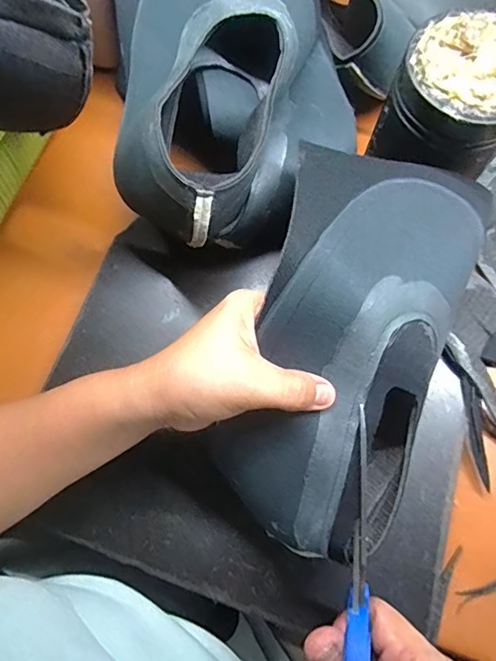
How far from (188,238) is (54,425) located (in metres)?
0.145

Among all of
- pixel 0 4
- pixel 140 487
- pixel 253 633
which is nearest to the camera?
pixel 0 4

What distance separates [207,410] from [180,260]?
0.551 feet

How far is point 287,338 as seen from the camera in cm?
27.8

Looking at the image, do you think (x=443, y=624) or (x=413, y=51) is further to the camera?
(x=443, y=624)

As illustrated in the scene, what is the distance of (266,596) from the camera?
0.335 metres

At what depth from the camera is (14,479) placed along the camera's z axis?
289mm

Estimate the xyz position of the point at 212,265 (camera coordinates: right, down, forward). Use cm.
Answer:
(-3.0, -5.5, 39.4)

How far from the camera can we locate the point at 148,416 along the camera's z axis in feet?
0.891

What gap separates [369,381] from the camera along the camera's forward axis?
28.0 cm

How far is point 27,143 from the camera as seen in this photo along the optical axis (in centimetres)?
39.5

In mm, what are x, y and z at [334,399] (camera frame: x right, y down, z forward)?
(50, 39, 281)

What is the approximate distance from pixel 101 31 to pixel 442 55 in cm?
31.0

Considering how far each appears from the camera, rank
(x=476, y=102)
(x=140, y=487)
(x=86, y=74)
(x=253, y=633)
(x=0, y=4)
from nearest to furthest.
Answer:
(x=0, y=4)
(x=86, y=74)
(x=476, y=102)
(x=140, y=487)
(x=253, y=633)

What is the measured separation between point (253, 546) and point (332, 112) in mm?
330

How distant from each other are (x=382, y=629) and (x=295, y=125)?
1.102 ft

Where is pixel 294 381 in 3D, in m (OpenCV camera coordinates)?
(0.026, 0.028, 0.265)

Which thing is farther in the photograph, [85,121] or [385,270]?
[85,121]

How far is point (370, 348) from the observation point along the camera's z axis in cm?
27.8

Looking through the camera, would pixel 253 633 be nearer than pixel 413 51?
No

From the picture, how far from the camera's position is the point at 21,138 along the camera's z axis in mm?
382

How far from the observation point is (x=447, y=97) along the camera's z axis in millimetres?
300

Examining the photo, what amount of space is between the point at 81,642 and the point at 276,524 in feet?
0.400
